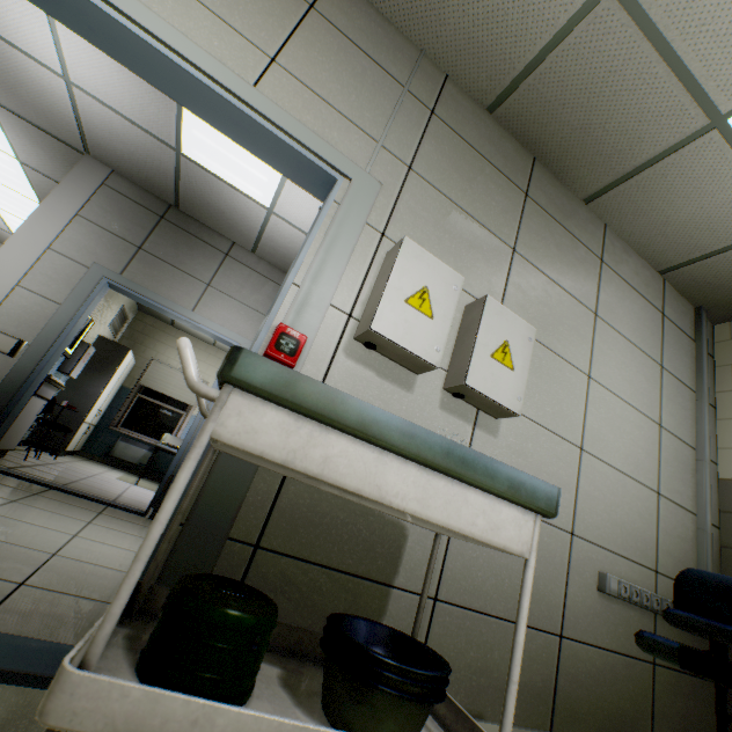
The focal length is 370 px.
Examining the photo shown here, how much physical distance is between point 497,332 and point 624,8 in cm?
173

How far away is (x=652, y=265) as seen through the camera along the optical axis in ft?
10.1

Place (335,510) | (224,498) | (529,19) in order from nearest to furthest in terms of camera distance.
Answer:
(224,498)
(335,510)
(529,19)

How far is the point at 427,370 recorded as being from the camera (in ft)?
5.48

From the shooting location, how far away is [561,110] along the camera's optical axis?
7.57 feet

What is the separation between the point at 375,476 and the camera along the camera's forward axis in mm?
842

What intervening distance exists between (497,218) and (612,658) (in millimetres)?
2542

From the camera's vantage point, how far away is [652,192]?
8.41ft

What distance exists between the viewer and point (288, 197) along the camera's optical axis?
375 centimetres

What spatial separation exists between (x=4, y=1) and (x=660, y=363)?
5794 millimetres

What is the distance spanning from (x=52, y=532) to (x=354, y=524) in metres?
2.08

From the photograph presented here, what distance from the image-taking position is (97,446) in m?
7.76

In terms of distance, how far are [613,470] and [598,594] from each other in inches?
28.1

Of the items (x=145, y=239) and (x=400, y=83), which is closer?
(x=400, y=83)

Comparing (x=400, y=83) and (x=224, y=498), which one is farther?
(x=400, y=83)

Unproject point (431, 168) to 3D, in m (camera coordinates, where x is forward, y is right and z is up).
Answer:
(2.10, 0.37, 1.12)

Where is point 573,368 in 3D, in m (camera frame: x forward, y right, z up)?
(2.33, 1.31, -0.02)

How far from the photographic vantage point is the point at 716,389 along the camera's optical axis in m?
3.18

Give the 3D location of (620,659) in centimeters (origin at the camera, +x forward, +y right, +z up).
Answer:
(201, 138, -159)

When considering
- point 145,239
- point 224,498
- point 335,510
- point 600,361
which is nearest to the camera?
point 224,498

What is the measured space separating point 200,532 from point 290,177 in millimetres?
1642

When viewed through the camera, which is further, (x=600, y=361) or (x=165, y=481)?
(x=165, y=481)

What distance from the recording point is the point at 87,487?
4.29 metres
